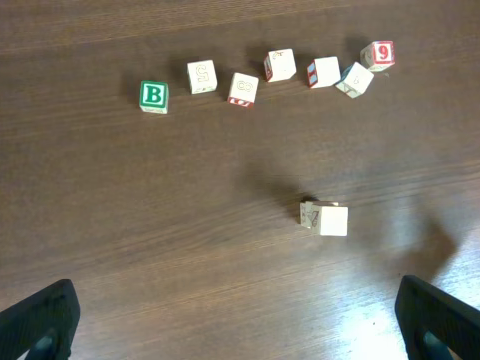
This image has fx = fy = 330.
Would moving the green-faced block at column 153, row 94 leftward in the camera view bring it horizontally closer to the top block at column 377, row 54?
no
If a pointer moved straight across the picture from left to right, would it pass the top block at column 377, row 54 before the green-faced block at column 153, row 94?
no
